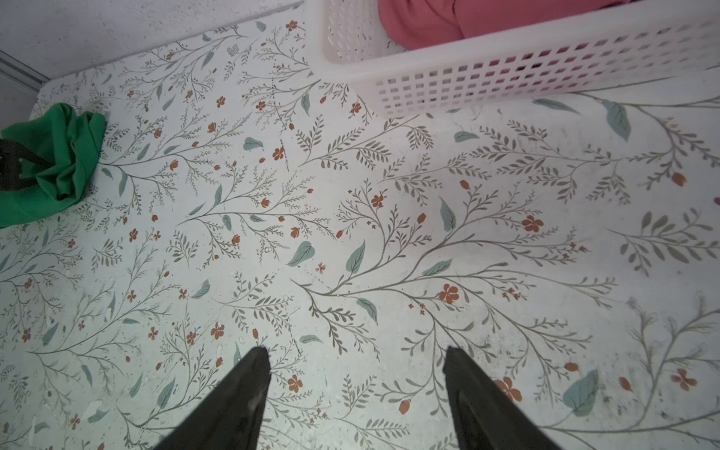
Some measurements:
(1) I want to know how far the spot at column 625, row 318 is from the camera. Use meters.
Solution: 0.184 m.
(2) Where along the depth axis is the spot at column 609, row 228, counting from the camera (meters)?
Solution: 0.200 m.
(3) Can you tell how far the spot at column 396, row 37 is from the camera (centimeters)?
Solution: 28.1 cm.
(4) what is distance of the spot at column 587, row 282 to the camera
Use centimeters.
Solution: 19.5 cm.
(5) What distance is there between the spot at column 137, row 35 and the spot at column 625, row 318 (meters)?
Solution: 0.782 m.
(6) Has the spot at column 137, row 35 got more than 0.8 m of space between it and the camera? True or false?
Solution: False.
